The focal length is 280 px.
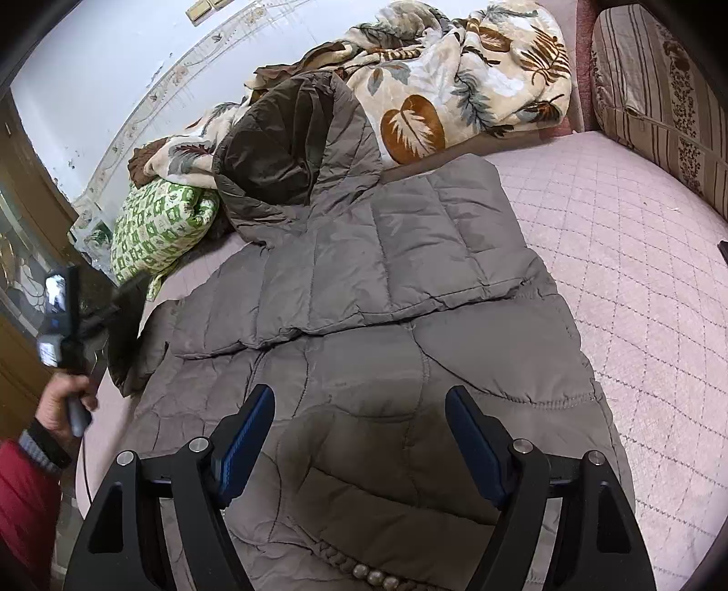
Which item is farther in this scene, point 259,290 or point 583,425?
point 259,290

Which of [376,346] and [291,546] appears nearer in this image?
[291,546]

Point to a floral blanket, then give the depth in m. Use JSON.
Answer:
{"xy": [432, 91], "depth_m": 0.339}

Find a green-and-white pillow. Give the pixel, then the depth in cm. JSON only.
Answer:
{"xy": [159, 227], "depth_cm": 49.1}

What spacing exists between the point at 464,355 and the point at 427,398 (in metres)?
0.04

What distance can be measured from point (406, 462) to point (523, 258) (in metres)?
0.16

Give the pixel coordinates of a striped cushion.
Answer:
(660,91)

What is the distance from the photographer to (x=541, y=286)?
0.18 meters

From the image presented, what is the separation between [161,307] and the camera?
1.341ft

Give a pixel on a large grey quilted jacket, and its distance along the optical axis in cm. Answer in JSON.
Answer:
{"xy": [410, 318], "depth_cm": 21.3}

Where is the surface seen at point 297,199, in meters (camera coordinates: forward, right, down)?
(0.459, -0.110, -0.203)

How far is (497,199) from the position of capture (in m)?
0.22

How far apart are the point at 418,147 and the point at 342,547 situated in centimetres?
50.8

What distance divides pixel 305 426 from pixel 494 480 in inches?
5.81

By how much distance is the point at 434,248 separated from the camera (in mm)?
217

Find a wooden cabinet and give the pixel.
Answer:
(23, 191)

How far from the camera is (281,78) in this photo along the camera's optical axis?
1.457 ft

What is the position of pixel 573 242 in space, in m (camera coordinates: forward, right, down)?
(0.210, 0.210, -0.070)

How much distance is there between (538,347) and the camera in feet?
0.47

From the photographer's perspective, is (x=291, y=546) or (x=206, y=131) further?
(x=206, y=131)

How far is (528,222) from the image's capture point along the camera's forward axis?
0.25m

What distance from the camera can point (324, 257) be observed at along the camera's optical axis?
27.5 cm
